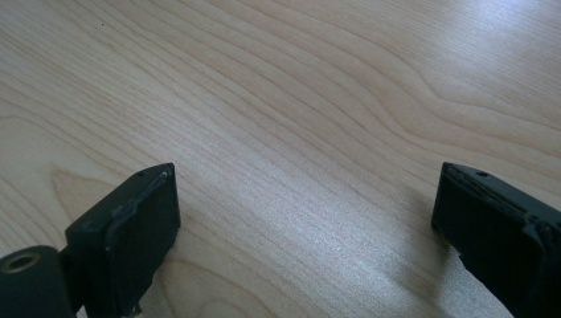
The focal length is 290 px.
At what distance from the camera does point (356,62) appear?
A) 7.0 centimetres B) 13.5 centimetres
B) 13.5 centimetres
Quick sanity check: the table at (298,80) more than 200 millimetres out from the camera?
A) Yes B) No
B) No
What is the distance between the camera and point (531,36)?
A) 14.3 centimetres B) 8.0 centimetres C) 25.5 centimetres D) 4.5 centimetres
A) 14.3 centimetres
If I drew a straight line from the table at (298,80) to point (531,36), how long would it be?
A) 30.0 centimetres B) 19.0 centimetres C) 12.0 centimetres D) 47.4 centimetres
C) 12.0 centimetres
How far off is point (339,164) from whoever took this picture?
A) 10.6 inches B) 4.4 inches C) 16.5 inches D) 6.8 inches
B) 4.4 inches
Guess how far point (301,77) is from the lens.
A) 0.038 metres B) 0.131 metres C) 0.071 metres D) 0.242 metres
B) 0.131 metres
